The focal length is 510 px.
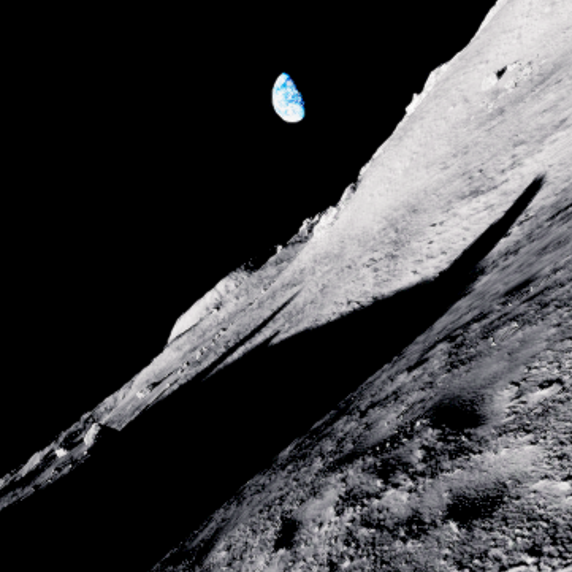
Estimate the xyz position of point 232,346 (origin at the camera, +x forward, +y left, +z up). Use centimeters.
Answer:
(7827, 826, -963)

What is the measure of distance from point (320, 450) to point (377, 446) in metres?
2.49

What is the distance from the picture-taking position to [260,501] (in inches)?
271

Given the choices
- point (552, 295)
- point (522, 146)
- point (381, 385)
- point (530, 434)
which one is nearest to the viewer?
point (530, 434)

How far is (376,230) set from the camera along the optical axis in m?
65.5

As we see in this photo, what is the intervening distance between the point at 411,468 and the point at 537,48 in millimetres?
68530

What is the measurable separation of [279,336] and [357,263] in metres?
11.8

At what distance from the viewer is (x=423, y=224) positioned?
151 ft

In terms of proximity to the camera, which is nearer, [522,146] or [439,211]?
[522,146]

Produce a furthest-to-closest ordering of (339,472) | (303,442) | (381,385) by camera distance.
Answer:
(303,442)
(381,385)
(339,472)

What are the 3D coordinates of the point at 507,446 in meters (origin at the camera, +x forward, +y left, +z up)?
(3.14, -1.42, -1.03)

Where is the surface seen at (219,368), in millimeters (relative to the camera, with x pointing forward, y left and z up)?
(71149, 9340, -11916)

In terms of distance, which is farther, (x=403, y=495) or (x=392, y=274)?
(x=392, y=274)

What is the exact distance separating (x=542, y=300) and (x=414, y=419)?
215 cm

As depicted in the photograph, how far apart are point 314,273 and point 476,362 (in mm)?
73224

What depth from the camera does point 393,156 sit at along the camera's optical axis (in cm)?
8099

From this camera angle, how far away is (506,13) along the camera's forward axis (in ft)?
239

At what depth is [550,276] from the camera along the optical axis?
663cm

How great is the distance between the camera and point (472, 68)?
7189 cm

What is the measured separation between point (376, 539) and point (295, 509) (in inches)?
78.7

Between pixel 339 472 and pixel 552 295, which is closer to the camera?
pixel 339 472

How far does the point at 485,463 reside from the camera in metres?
3.16

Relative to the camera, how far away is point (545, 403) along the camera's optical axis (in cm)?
324
